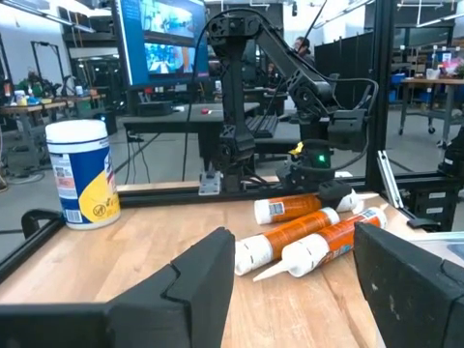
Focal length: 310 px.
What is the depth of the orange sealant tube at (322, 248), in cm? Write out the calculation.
Real size ≈ 4.6 cm
Endpoints: (314, 233), (328, 260)
Size in pixels = sqrt((328 - 314)^2 + (260 - 233)^2) = 30 px
Distance = focal length * real size / size in pixels = 310 * 4.6 / 30 = 47.5 cm
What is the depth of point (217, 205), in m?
0.738
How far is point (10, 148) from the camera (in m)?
3.948
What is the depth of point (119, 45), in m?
1.115
